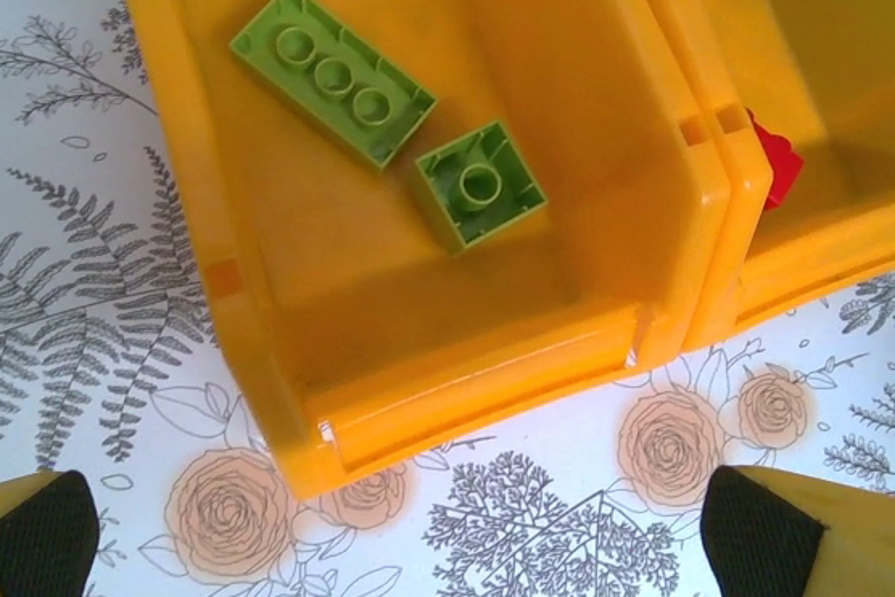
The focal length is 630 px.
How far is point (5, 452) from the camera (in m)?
0.188
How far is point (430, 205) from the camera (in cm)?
20.2
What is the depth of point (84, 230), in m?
0.202
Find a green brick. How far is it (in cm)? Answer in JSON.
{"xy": [321, 66], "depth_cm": 20.5}
